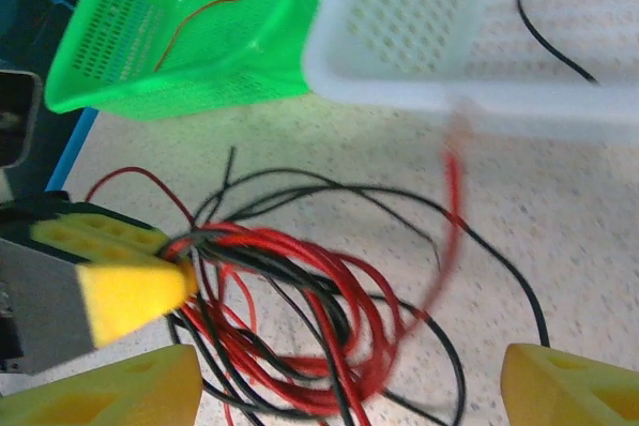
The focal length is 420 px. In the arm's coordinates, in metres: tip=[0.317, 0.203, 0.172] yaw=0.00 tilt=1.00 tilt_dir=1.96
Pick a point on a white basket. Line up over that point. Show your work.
White basket: pixel (420, 30)
Spot straight below the gripper: (506, 385)
Gap right in the image ≈ -0.008 m
Gap up in the image ≈ 0.212 m
Image right, in the arm's axes = (cos(yaw), sin(yaw)) = (cos(0.00), sin(0.00)) = (1.000, 0.000)
Image up, in the arm's axes = (-sin(yaw), cos(yaw)) = (0.000, 1.000)
Move = gap right × image right + gap up × image up = -0.008 × (1.000, 0.000) + 0.212 × (0.000, 1.000) = (-0.008, 0.212) m
New position = tip + move = (0.317, 0.203) + (-0.008, 0.212) = (0.309, 0.415) m
Distance to move = √((-0.008)² + 0.212²) = 0.212 m
Already lined up (within 0.02 m)? 0.212 ≥ 0.02, so no
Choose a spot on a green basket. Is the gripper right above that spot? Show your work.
Green basket: pixel (233, 56)
Spot straight below the gripper: (506, 385)
Gap right in the image ≈ -0.122 m
Gap up in the image ≈ 0.206 m
Image right, in the arm's axes = (cos(yaw), sin(yaw)) = (cos(0.00), sin(0.00)) = (1.000, 0.000)
Image up, in the arm's axes = (-sin(yaw), cos(yaw)) = (0.000, 1.000)
Move = gap right × image right + gap up × image up = -0.122 × (1.000, 0.000) + 0.206 × (0.000, 1.000) = (-0.122, 0.206) m
New position = tip + move = (0.317, 0.203) + (-0.122, 0.206) = (0.195, 0.409) m
Distance to move = √((-0.122)² + 0.206²) = 0.239 m
Lined up (within 0.02 m)? 0.239 ≥ 0.02, so no
